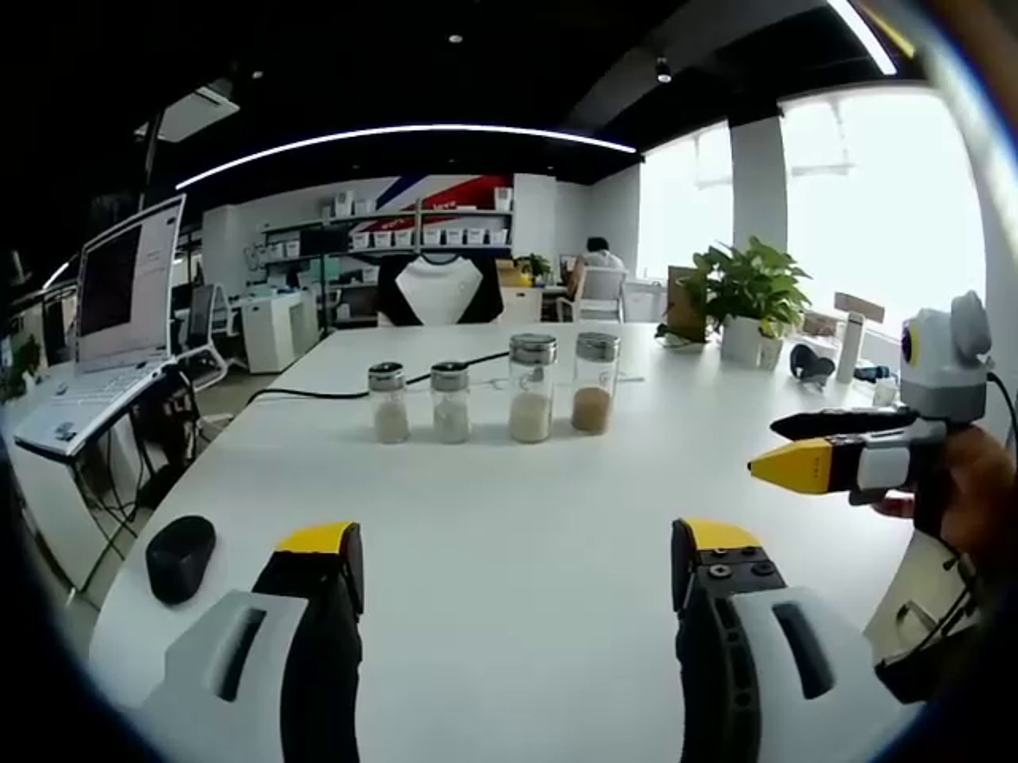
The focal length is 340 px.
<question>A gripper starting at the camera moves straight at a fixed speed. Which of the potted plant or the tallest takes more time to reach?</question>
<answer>the potted plant</answer>
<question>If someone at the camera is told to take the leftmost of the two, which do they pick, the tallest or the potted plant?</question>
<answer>the tallest</answer>
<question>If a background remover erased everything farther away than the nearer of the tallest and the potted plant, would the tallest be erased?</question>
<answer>no</answer>
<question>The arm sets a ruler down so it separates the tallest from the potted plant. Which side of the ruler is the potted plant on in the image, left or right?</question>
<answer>right</answer>
